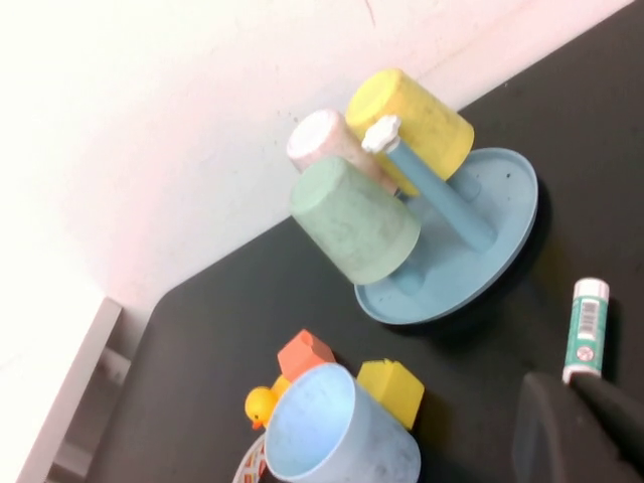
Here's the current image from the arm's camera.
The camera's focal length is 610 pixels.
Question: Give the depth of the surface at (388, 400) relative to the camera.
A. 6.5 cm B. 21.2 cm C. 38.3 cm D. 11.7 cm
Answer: C

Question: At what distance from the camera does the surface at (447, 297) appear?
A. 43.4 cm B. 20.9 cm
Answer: A

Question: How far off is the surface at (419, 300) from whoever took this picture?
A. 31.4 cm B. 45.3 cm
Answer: B

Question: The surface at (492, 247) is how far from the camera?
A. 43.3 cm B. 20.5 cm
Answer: A

